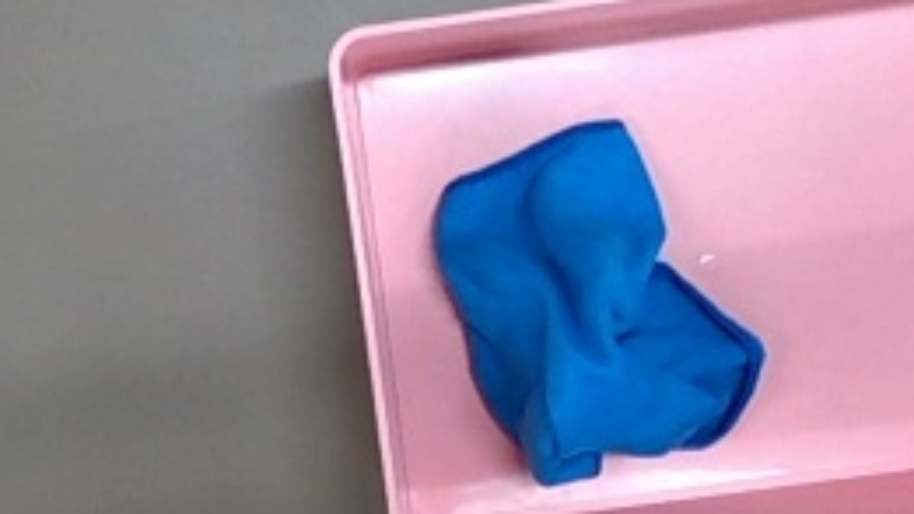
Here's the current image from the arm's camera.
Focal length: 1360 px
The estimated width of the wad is 9.5 centimeters.
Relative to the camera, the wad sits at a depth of 55.6 centimeters.
